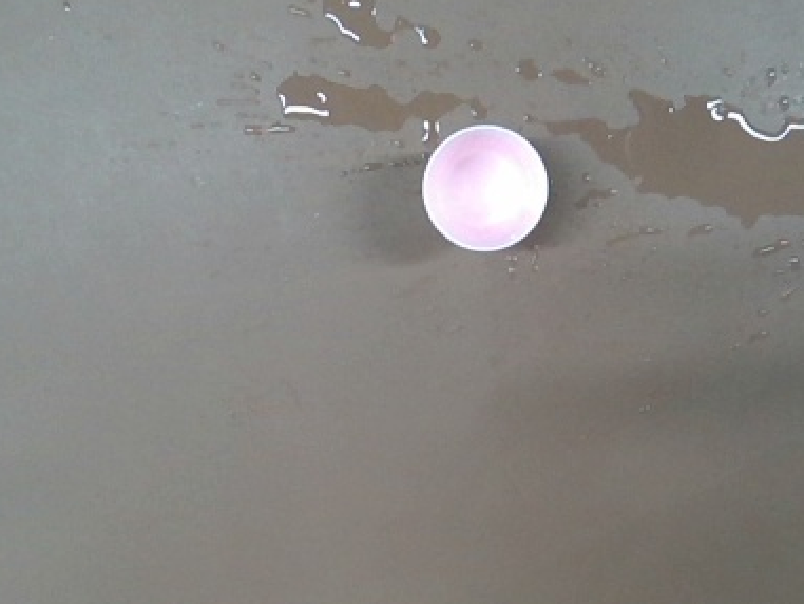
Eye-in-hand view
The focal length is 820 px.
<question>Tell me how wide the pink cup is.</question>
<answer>~0.078 metres</answer>
